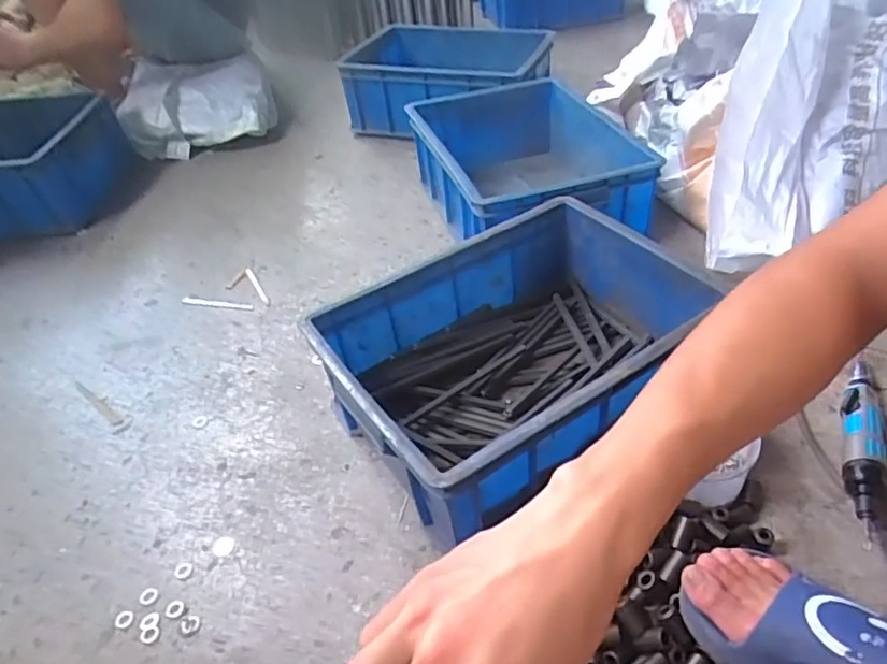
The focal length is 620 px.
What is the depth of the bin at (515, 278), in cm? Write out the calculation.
Edge pixels: (420, 522), (723, 293)
Real size ~ 43.9 cm
Size in pixels = sqrt((723 - 420)**2 + (522 - 293)**2) = 380 px
Distance from the camera = focal length * real size / size in pixels = 620 * 43.9 / 380 = 71.6 cm
